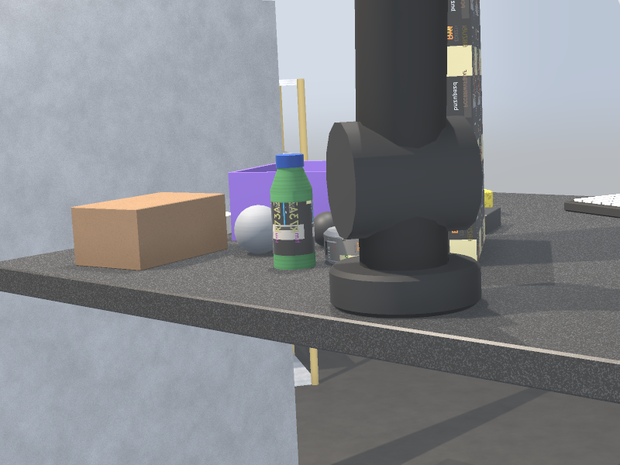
farther target (point <441, 151>, the ball at <255, 229>): The ball at <255, 229>
the bottle at <292, 215> depth estimate: 1.09 m
farther one between point <136, 225> and point <378, 410>: Point <378, 410>
depth margin point <266, 428> over the box at <149, 230>: 0.94 m
point <300, 411> depth: 2.63 m
